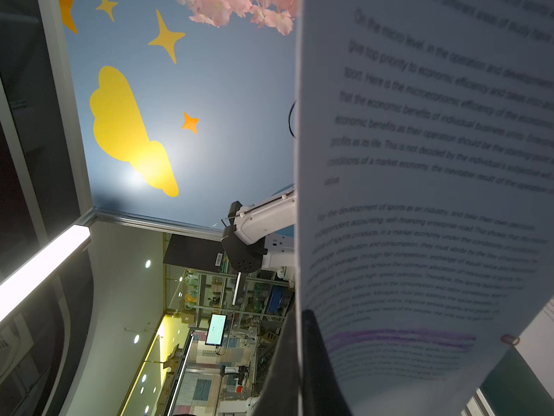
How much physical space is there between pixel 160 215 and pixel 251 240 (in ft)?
1.886

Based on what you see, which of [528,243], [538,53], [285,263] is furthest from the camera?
[285,263]

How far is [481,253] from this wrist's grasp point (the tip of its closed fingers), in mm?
90

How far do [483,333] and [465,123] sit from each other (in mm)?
113

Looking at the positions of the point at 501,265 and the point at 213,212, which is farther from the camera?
the point at 213,212

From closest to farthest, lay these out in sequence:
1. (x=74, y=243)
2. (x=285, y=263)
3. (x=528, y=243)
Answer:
(x=528, y=243) < (x=285, y=263) < (x=74, y=243)

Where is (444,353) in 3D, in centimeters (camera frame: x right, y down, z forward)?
(9.5, 7.6, 12.8)

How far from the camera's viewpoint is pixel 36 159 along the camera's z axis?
7.336 ft

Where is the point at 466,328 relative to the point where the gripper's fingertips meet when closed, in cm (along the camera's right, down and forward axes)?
(9.3, 1.5, 2.3)

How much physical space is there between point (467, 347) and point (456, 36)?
0.482 feet

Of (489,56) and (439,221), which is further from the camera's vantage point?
(439,221)

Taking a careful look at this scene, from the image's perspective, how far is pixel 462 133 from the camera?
0.253 ft

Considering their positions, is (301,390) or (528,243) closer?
(301,390)

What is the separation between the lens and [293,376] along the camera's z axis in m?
0.068

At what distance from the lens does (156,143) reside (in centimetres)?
77.1

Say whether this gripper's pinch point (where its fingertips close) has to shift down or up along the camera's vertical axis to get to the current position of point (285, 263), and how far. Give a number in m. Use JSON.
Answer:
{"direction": "down", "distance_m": 0.073}

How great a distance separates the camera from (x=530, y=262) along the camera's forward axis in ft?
0.336

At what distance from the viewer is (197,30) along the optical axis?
60.7 cm

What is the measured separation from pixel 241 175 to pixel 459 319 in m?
0.754

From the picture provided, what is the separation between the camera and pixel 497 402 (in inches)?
12.71

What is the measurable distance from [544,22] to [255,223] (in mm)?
423

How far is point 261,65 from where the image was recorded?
0.642 m

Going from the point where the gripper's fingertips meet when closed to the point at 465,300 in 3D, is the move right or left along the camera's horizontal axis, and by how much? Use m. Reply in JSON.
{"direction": "right", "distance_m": 0.087}

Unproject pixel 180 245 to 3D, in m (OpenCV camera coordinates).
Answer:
(-0.412, 0.149, 1.063)

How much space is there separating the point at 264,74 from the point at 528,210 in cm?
68.1

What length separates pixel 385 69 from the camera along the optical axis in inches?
2.56

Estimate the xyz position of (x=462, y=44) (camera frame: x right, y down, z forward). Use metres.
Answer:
(0.057, -0.047, 0.065)
